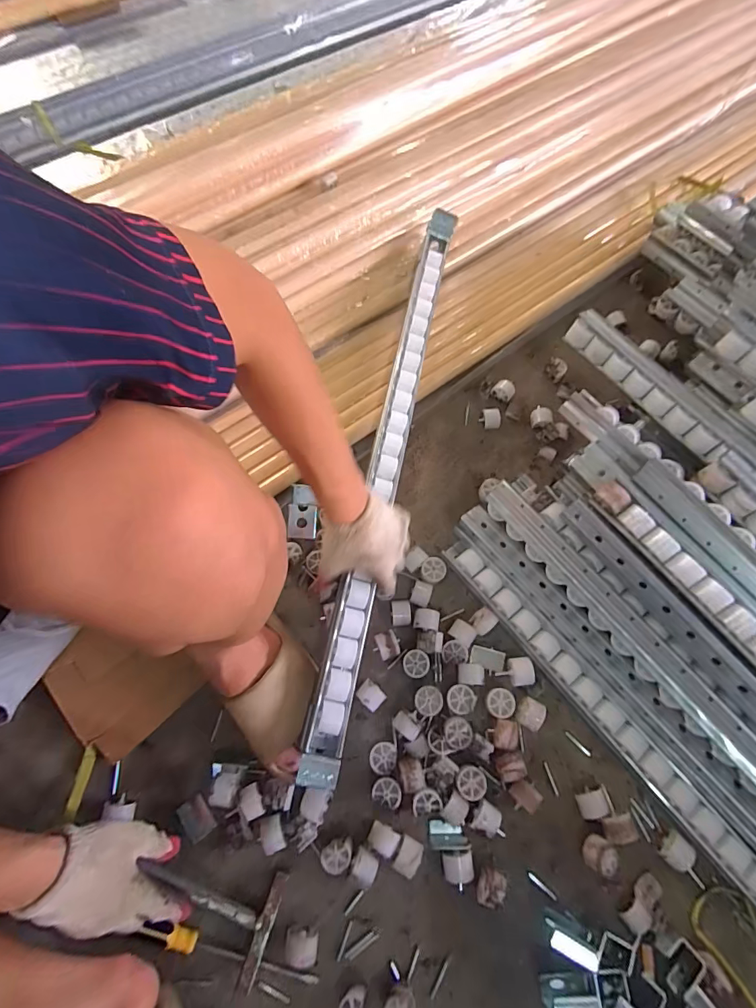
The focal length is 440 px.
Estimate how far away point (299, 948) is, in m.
0.452
